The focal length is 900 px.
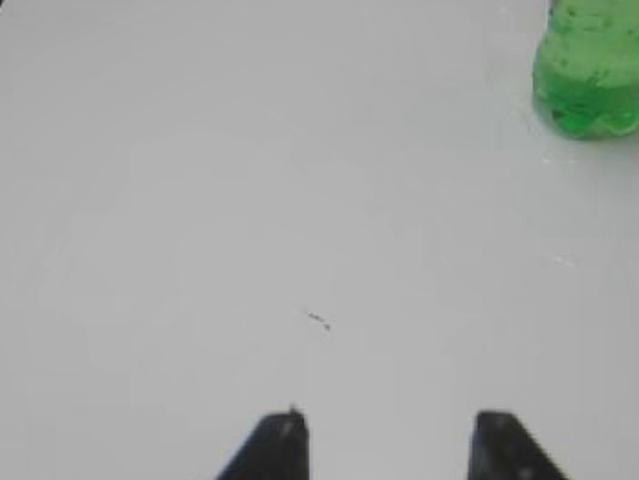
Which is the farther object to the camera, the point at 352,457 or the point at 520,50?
the point at 520,50

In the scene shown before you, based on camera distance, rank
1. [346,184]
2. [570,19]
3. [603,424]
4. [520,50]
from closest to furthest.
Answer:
[603,424] → [570,19] → [346,184] → [520,50]

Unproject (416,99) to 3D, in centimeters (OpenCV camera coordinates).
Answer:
(5.3, -7.7, 49.0)

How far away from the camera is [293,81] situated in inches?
19.92

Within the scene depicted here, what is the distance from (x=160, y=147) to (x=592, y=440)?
264 mm

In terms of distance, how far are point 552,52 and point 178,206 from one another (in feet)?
0.66

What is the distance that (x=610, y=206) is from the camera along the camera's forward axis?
1.420 feet

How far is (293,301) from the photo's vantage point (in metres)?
0.41

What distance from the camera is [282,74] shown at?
51.1 centimetres

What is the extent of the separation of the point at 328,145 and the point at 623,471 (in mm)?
220

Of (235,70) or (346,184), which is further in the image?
(235,70)

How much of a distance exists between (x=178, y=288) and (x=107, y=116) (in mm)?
129

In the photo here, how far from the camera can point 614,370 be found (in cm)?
37.7

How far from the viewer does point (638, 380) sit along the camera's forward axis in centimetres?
37.3

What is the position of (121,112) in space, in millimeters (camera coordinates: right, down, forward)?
(-108, -70, 500)

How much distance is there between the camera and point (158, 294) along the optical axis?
1.382 ft

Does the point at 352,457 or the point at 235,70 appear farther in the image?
the point at 235,70

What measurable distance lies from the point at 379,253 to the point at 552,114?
0.395 ft

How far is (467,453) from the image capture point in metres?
0.36

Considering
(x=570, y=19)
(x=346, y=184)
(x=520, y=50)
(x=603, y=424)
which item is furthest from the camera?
(x=520, y=50)

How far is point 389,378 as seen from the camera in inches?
15.09

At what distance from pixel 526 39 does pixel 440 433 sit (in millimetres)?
255

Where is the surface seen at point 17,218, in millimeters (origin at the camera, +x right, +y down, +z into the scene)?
(-149, -10, 457)
